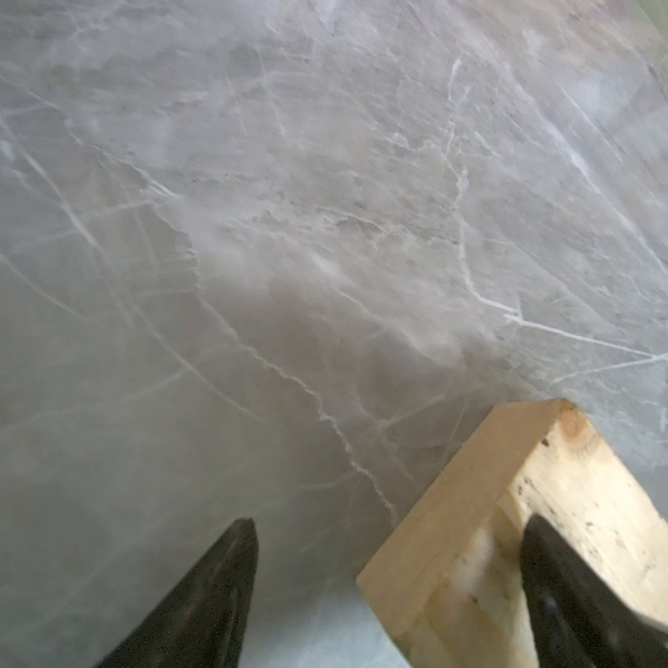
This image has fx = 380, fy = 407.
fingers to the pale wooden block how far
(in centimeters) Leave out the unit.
4.5

